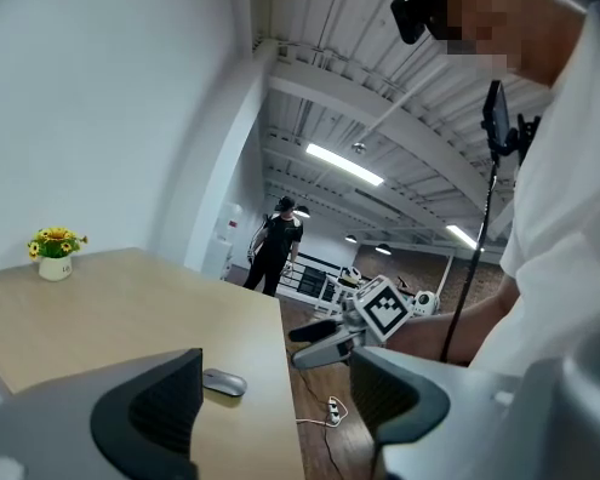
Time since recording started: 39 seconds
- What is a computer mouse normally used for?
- It is used to move the pointer and click on things on a computer screen.
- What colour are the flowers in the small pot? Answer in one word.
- Yellow
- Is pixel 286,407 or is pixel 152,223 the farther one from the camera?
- pixel 152,223
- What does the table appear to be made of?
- The table appears to be made of light-coloured wood or a wood-look board.
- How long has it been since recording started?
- 39 seconds
